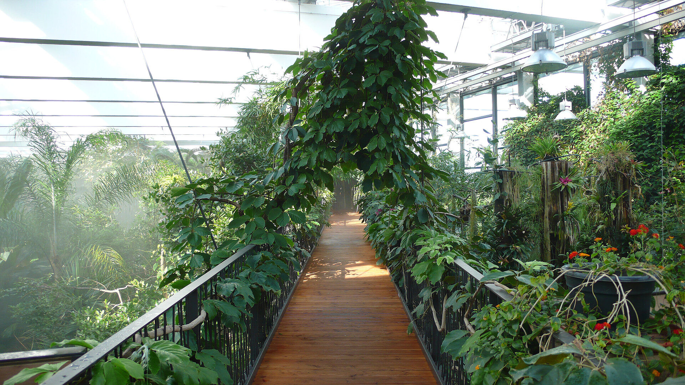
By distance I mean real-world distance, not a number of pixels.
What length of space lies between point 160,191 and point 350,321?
452 centimetres

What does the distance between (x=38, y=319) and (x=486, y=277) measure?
225 inches

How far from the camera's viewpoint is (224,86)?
5.46m

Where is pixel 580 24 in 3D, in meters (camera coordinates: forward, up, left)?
(5.97, 2.87, -4.07)

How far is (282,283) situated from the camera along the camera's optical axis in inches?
127

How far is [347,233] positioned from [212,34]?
4808mm

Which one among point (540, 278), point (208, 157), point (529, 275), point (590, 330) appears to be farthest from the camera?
point (208, 157)

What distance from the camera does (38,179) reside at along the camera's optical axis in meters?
4.46

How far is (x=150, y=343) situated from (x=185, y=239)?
1250mm

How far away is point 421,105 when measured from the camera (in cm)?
269

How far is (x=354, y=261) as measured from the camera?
210 inches

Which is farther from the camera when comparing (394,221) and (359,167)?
(394,221)

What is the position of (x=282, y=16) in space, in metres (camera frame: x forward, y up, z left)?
(4.96, 2.50, 0.85)

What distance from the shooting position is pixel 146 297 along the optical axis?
5.84m

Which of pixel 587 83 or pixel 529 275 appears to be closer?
pixel 529 275

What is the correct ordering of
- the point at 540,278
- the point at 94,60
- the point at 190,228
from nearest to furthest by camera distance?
the point at 540,278, the point at 190,228, the point at 94,60

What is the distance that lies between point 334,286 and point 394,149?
2400mm

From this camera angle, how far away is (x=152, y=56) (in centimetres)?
477

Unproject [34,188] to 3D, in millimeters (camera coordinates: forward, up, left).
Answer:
(4438, 52, 3915)

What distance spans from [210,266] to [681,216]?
436 cm

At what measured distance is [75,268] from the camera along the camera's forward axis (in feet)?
16.7

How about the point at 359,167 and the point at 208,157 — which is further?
the point at 208,157

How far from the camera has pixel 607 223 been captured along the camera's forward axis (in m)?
3.54
